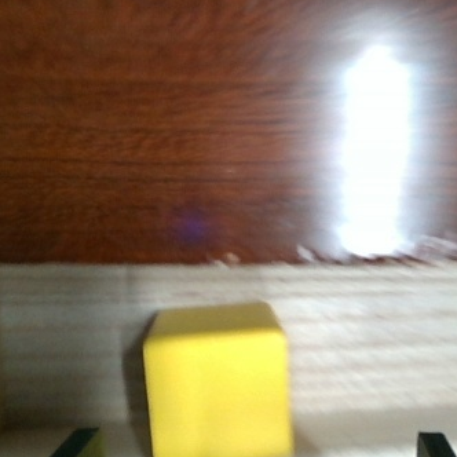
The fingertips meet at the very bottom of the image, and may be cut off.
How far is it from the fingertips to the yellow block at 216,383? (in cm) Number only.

3

